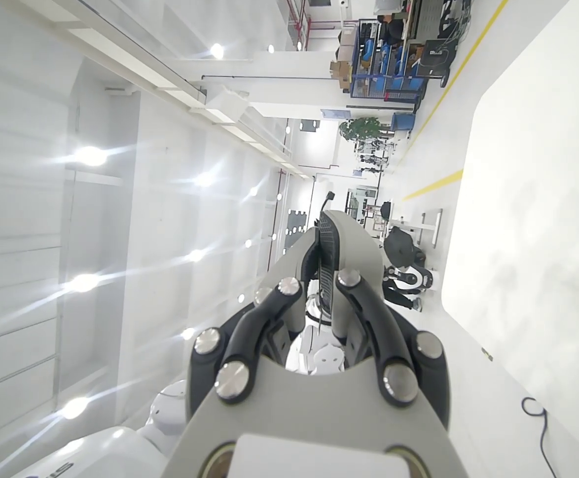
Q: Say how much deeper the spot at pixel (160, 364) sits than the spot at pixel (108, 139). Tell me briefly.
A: Close to 0.95 m.
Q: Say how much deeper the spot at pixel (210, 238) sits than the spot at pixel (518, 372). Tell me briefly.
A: Close to 5.89 m.
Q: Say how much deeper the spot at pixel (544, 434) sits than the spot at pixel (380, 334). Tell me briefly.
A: Close to 0.80 m.
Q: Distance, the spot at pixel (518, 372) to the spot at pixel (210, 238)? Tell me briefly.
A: Somewhere around 6.35 m.
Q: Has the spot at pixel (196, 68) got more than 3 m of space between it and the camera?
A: Yes.
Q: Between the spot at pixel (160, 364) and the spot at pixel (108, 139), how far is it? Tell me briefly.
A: About 4.85 m apart.
